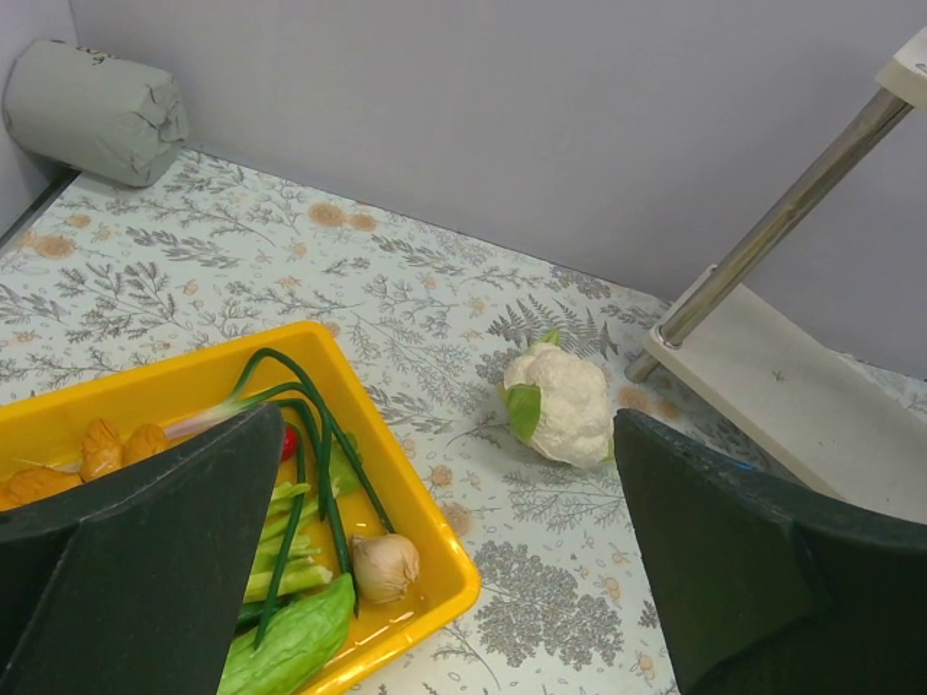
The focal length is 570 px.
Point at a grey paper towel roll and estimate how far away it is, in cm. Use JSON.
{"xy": [105, 115], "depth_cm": 49.6}
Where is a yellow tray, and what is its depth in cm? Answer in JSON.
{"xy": [44, 427], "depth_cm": 35.8}
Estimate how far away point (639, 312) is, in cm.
69.0
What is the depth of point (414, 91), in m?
0.572
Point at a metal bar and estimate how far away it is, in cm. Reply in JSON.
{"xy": [887, 109], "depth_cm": 37.3}
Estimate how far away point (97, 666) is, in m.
0.075
